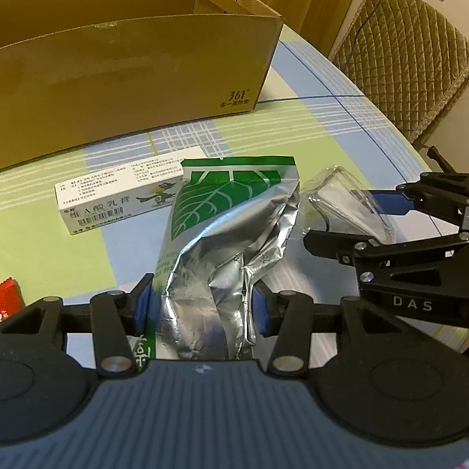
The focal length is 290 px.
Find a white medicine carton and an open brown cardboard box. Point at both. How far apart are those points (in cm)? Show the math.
White medicine carton: pixel (122, 191), depth ≈ 20.7 cm
Open brown cardboard box: pixel (106, 73), depth ≈ 21.3 cm
Gap across the image ≈ 10.0 cm
Depth gap = 21.3 − 20.7 = 0.6 cm
Distance = √(gap across the image² + depth gap²) = √(10.0² + 0.6²) = 10.0 cm
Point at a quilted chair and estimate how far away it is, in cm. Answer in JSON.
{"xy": [405, 52], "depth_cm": 60.6}
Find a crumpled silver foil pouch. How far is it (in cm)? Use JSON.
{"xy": [219, 242], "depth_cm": 12.7}
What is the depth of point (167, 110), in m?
0.28
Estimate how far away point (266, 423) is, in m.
0.04
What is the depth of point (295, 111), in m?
0.35
